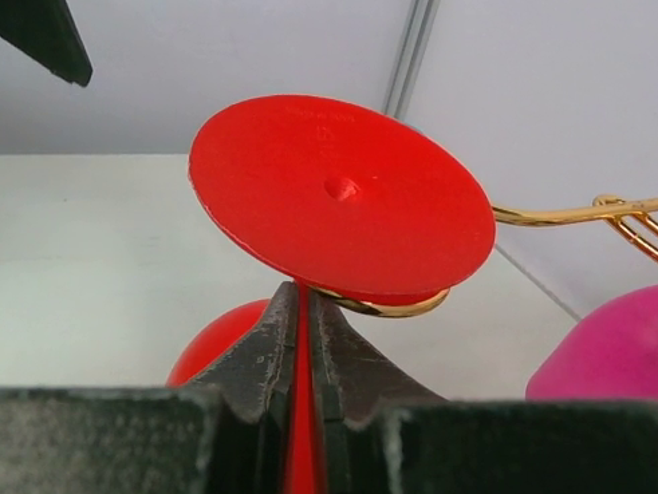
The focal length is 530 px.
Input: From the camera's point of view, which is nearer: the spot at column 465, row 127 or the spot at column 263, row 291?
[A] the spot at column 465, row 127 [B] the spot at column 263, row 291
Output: B
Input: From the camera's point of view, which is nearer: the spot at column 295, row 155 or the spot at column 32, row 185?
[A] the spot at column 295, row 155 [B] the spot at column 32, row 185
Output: A
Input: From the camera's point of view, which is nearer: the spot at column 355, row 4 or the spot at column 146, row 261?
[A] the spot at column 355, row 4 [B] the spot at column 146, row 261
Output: B
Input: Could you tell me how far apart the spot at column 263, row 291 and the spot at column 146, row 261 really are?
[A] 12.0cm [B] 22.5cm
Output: A
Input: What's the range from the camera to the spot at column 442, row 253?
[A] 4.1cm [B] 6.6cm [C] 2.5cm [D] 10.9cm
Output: D
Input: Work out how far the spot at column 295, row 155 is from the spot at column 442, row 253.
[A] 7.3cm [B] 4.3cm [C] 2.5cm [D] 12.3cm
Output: B
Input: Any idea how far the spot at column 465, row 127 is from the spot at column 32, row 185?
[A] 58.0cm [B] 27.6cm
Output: A
